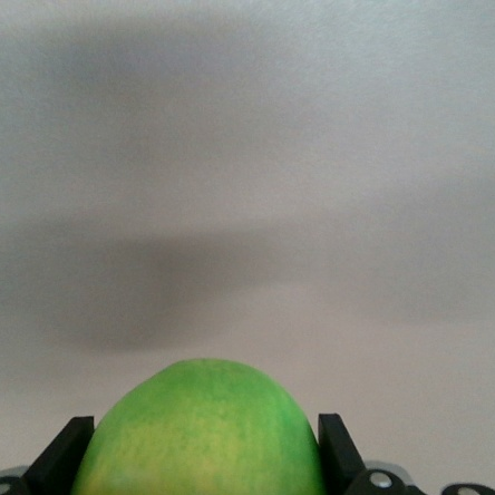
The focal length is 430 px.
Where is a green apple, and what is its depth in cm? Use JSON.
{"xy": [205, 450], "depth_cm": 10.2}
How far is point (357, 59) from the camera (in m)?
0.21
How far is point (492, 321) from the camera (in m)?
0.29
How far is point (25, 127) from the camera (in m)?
0.23
